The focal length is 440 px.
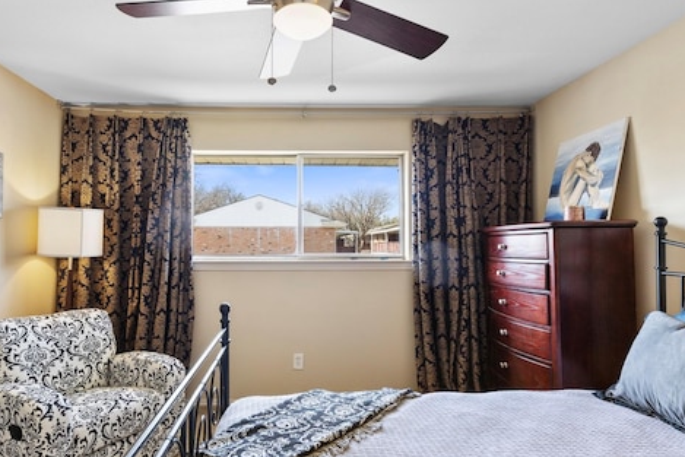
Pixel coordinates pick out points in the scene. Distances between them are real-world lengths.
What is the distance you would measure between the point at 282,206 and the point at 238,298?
846mm

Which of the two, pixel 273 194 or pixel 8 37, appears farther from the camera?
pixel 273 194

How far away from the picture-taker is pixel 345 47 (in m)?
2.65

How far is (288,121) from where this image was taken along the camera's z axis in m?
3.63

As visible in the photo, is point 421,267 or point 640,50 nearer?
point 640,50

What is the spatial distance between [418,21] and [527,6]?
511 millimetres

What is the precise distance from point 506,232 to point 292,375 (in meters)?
1.90

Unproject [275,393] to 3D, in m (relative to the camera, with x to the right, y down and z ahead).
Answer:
(-0.54, 1.31, 3.40)

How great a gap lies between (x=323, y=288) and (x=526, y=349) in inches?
58.5

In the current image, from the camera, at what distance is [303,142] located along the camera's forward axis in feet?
12.0

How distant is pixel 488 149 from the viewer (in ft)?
12.4

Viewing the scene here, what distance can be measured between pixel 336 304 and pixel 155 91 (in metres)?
2.11

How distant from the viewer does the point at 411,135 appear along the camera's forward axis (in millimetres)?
3731

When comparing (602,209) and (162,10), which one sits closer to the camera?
(162,10)

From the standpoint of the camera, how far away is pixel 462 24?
2468 mm

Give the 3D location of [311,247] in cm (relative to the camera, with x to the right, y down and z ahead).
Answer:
(-27, 16, 369)

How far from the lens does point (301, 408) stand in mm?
1631

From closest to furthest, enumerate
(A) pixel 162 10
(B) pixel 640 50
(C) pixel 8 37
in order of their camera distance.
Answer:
(A) pixel 162 10, (C) pixel 8 37, (B) pixel 640 50

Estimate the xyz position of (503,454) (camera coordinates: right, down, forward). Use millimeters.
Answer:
(463, 663, 1310)

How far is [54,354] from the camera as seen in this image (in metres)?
2.40

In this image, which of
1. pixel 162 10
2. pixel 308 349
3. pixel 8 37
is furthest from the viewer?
pixel 308 349

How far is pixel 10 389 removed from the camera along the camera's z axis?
1977 mm

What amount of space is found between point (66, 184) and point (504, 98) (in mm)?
3442
